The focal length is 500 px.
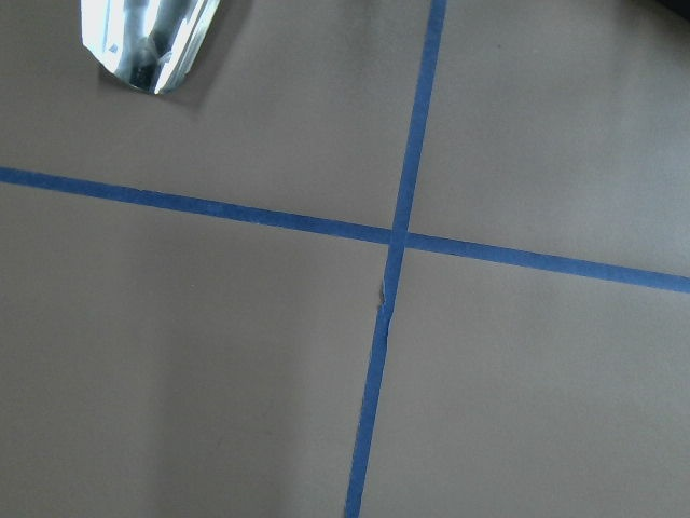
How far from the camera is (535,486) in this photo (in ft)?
1.072

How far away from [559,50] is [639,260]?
0.479 ft

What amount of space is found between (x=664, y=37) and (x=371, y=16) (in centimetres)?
19.0

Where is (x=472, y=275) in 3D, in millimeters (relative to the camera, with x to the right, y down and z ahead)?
(82, 12, 325)

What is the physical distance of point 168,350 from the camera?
12.95 inches

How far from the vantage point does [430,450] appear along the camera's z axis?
1.074ft

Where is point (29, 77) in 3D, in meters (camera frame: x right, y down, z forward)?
(-0.209, -0.119, 0.327)

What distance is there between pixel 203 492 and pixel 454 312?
0.670 feet

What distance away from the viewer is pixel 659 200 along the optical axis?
1.058ft

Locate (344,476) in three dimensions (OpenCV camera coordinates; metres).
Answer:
(-0.001, 0.144, 0.328)

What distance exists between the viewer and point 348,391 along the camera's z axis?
1.074ft

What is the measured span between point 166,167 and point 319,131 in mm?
103

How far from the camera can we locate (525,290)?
0.325 metres

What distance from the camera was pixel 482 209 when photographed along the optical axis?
32.4 centimetres

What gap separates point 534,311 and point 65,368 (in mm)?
311

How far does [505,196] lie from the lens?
324 millimetres

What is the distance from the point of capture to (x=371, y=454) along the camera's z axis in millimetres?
328

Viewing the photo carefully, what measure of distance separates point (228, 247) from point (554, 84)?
23.7cm
